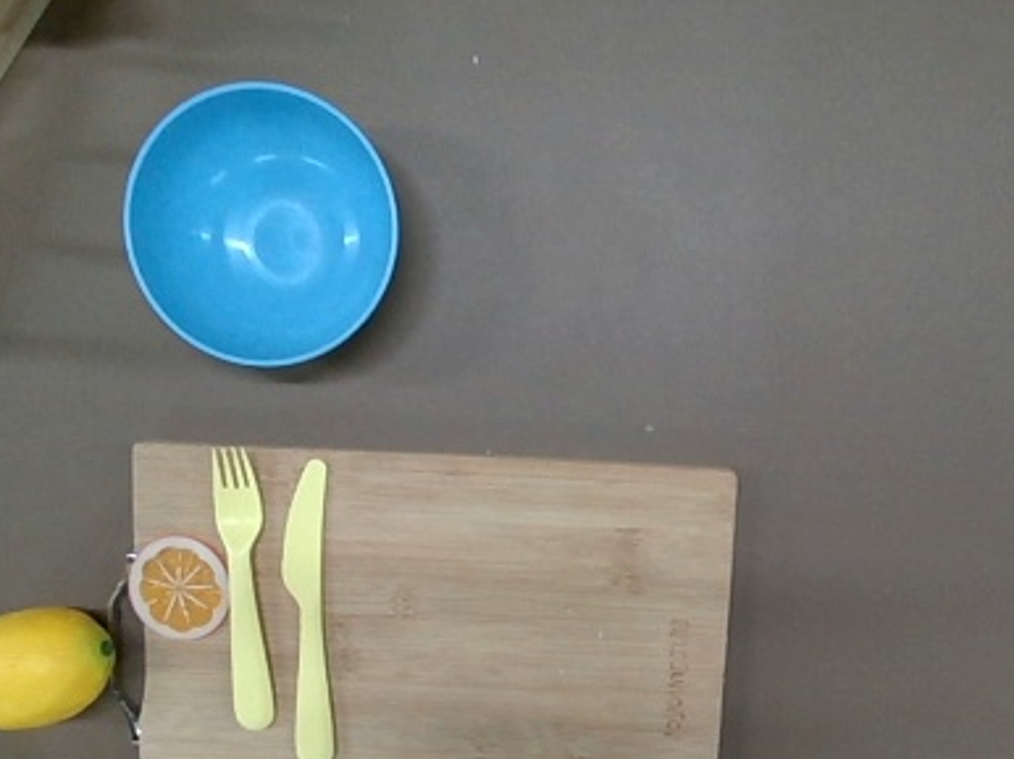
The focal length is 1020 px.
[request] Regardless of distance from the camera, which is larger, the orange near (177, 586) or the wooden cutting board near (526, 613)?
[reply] the wooden cutting board
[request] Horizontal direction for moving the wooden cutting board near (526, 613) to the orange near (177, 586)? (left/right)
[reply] left
